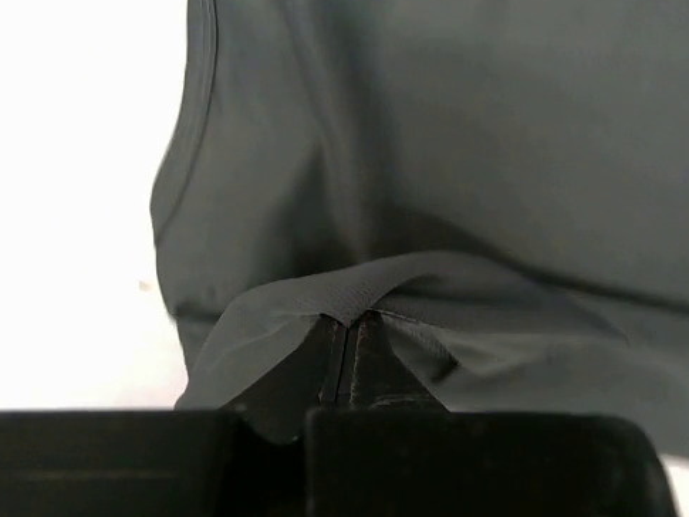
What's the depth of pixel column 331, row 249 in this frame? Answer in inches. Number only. 9.6
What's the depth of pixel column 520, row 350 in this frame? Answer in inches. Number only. 9.2
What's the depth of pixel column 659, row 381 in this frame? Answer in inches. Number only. 9.2
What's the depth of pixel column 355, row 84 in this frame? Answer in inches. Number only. 8.4
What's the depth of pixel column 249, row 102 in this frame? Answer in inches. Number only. 8.8
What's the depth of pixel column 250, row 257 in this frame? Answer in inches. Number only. 9.8
